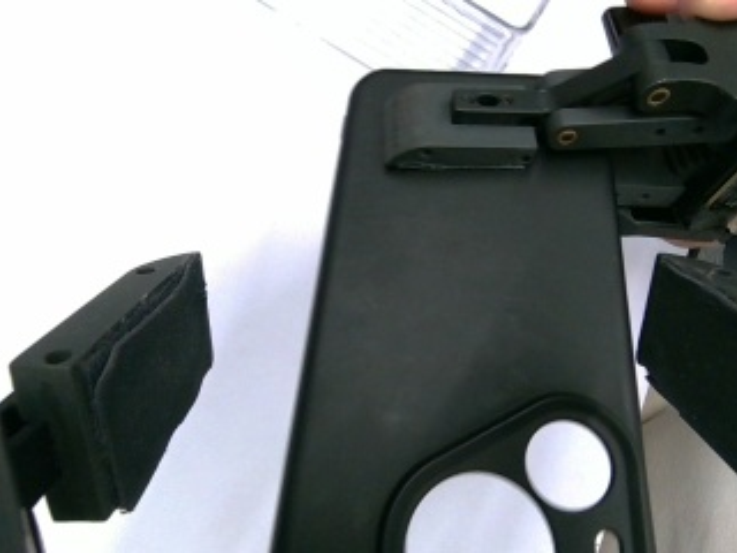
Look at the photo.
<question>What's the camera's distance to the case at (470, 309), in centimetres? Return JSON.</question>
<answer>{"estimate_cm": 11.6}</answer>
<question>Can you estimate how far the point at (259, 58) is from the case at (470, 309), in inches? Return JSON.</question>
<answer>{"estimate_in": 9.2}</answer>
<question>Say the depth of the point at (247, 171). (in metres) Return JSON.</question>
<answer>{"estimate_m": 0.260}</answer>
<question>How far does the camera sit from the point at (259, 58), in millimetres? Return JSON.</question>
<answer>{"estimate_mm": 288}</answer>
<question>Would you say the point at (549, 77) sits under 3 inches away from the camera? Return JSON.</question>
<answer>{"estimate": false}</answer>
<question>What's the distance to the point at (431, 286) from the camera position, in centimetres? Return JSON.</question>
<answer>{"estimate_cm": 11.9}</answer>
